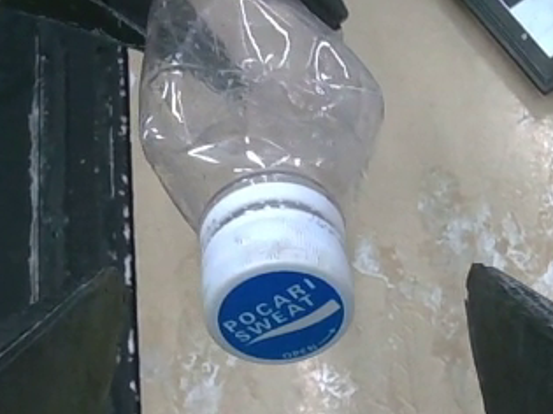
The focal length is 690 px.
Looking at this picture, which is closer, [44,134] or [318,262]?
[318,262]

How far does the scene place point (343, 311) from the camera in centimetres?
13.4

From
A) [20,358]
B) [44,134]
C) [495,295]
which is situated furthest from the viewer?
[44,134]

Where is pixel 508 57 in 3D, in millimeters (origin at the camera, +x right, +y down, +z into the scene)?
(132, -85, 386)

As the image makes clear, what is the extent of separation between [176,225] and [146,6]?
0.683 feet

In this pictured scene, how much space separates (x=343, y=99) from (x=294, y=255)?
0.056 metres

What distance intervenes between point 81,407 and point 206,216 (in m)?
0.045

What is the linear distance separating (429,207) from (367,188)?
0.119ft

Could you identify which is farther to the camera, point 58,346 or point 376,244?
point 376,244

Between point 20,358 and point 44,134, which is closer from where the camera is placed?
point 20,358

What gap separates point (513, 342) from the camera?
11.4 cm

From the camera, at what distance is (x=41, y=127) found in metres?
0.455

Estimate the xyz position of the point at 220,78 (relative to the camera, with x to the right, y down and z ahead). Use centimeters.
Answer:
(-1.4, -3.1, 16.8)

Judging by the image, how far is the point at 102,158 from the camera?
1.445 ft

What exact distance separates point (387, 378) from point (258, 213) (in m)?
0.256

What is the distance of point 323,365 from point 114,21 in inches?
9.03

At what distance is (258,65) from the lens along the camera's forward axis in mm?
170

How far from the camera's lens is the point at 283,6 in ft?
0.599

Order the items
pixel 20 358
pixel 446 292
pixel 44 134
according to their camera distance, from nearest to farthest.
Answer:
pixel 20 358
pixel 446 292
pixel 44 134

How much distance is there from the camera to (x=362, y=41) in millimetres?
414

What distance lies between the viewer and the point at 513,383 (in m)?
0.114

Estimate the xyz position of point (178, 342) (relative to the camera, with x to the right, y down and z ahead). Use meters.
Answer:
(-0.057, 0.079, 0.403)

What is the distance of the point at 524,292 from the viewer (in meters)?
0.122
